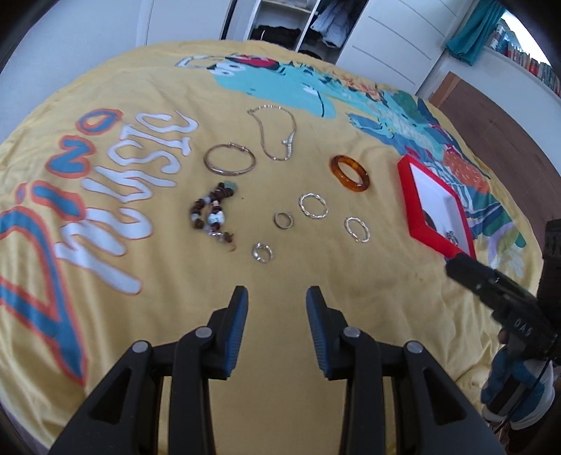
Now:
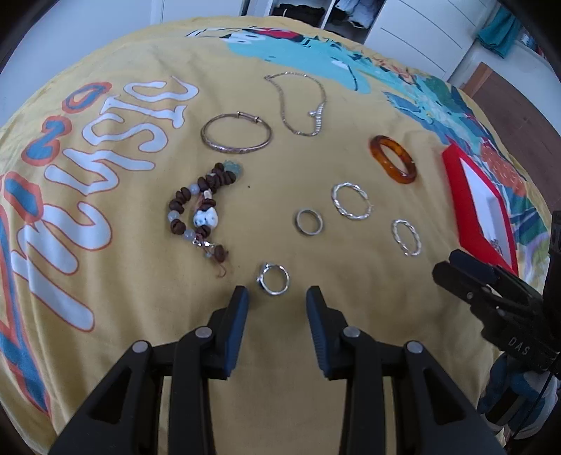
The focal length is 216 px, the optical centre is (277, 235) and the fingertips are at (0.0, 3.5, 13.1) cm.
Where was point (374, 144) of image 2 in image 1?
[333, 163]
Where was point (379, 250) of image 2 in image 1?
[336, 238]
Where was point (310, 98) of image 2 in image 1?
[283, 129]
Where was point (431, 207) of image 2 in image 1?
[381, 207]
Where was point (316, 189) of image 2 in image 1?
[288, 198]
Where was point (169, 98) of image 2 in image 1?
[176, 130]
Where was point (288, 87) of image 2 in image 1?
[266, 120]
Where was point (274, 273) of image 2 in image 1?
[263, 250]
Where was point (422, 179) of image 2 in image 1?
[374, 186]
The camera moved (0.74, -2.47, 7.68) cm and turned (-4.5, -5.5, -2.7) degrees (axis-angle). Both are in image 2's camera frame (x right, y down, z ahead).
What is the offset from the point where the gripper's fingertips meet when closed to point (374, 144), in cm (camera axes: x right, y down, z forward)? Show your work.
Same point in image 1: (333, 163)
Lens distortion: too large to triangulate
Estimated depth ≈ 23.0 cm
Right of the camera ≈ 12.0 cm
Down from the camera ≈ -11.3 cm
From the fingertips = (right, down, depth) - fingertips = (12.0, -11.3, 23.0) - (0.0, 3.5, 13.1) = (12.0, -14.8, 9.9) cm
If I closed now, would that point be between the fingertips? no
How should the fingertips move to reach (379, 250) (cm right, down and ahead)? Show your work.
Same point in image 1: (336, 238)
Lens distortion: small
Without the rotation = (336, 238) rotated by (4.5, 5.5, 2.7) degrees = (359, 224)
Parallax in y = 224 - 250 = -26 px
Pixels from centre = 224 - 235 = -11 px
Depth = (focal length × move down - pixels from centre × move ahead) / parallax = (216 × (-2.47) - (-11) × 7.68) / (-26) = (-533.52 - (-84.48)) / (-26) = -449.04 / (-26) = 17.3 cm
Right of the camera ≈ 8.9 cm
Down from the camera ≈ 1.3 cm
From the fingertips = (right, down, depth) - fingertips = (8.9, 1.3, 17.3) - (0.0, 3.5, 13.1) = (8.9, -2.2, 4.2) cm
If I closed now, would that point be between the fingertips? no
